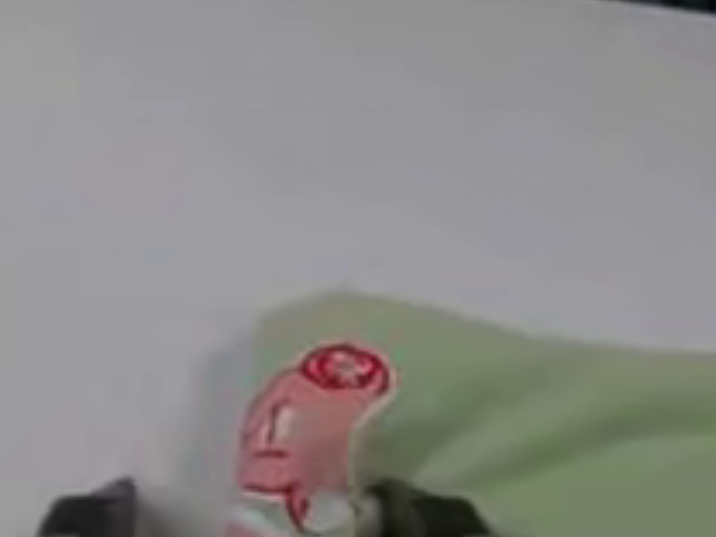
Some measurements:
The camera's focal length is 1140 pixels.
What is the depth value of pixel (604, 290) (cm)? Roughly 38.2cm from the viewpoint.
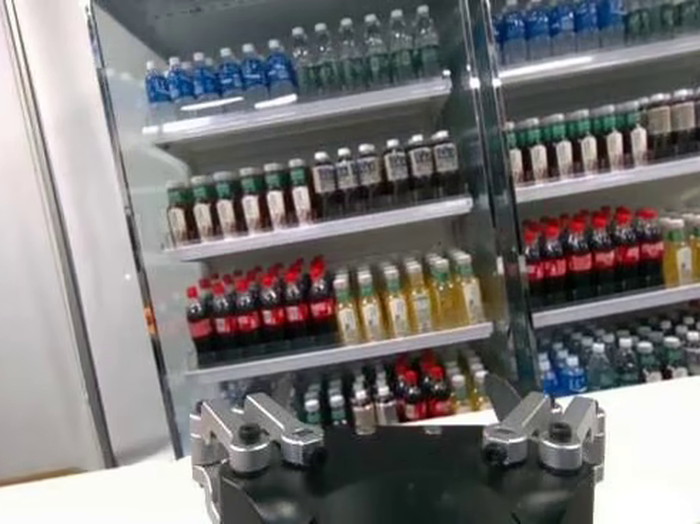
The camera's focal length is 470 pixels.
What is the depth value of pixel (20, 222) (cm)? Roughly 197.4cm from the viewpoint.
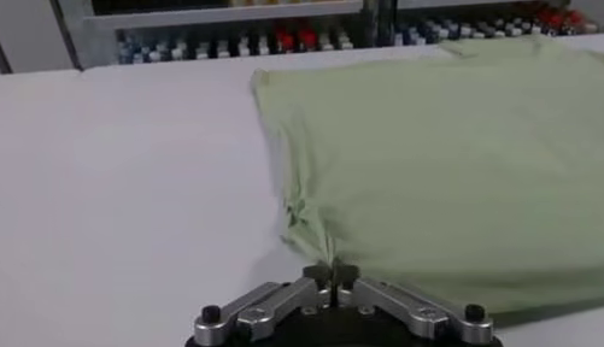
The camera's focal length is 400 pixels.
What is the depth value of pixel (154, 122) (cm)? Roughly 51.1cm from the viewpoint.
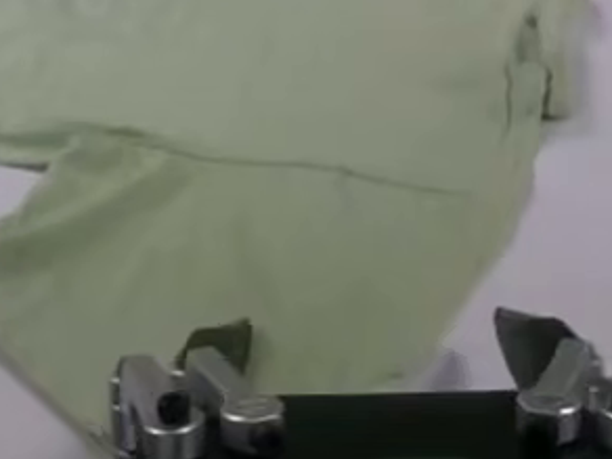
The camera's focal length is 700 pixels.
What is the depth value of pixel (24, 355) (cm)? Roughly 25.9cm from the viewpoint.
